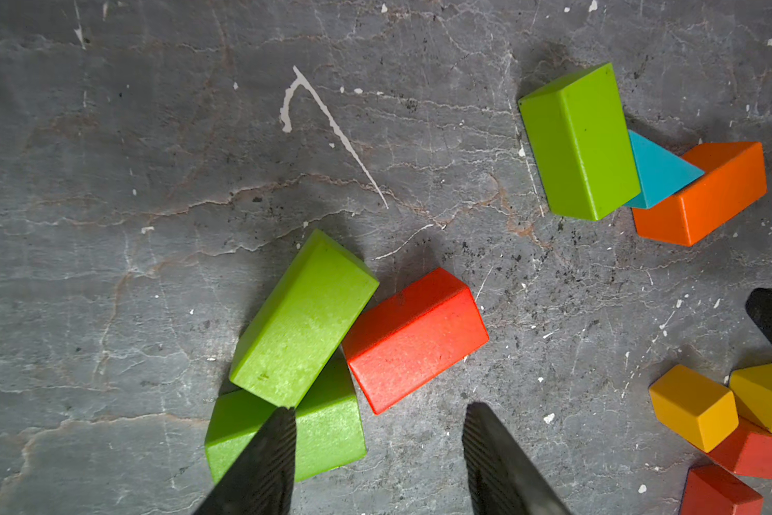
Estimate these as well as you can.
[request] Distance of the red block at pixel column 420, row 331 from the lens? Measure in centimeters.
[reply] Approx. 14.8 cm.
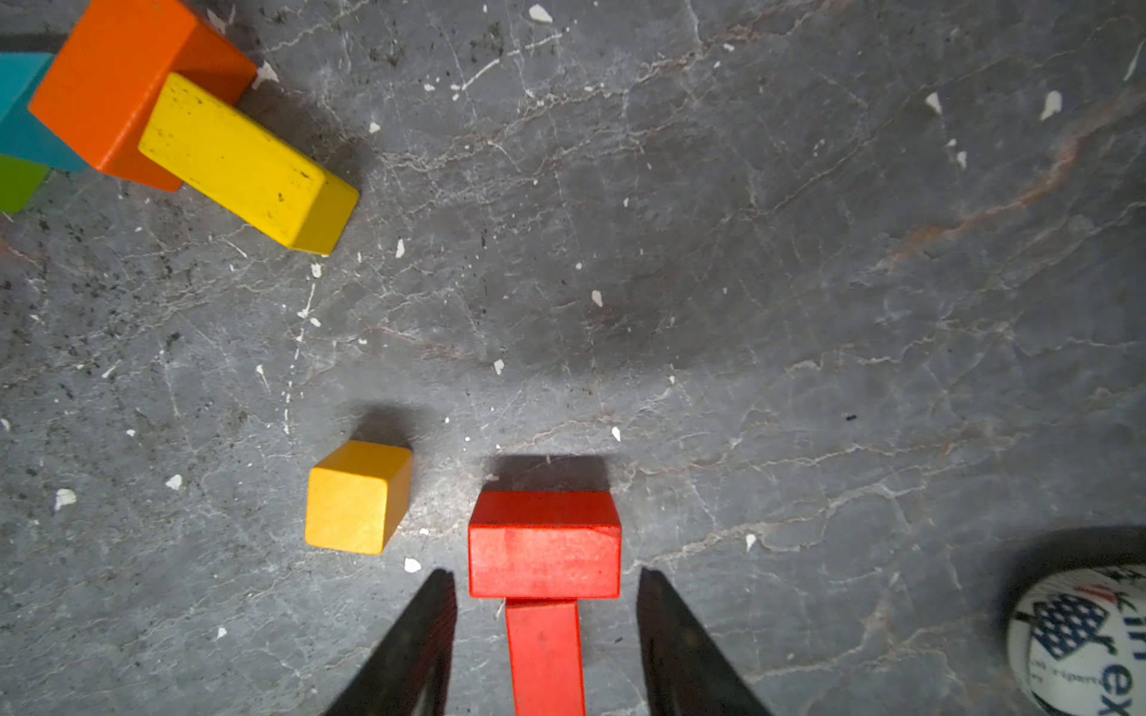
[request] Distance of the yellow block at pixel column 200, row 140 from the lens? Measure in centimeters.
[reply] Approx. 13.5 cm.
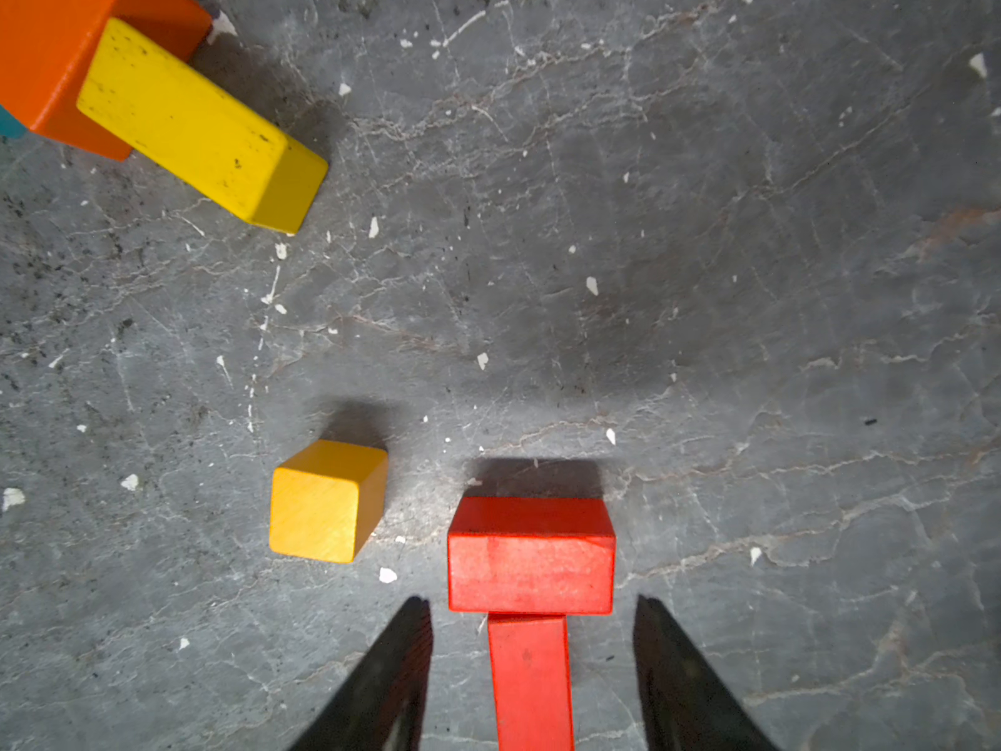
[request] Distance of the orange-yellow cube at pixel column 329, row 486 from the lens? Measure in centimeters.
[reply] Approx. 14.3 cm.
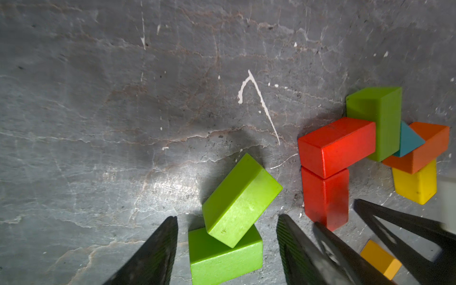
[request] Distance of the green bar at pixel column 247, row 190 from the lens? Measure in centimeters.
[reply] Approx. 11.7 cm.
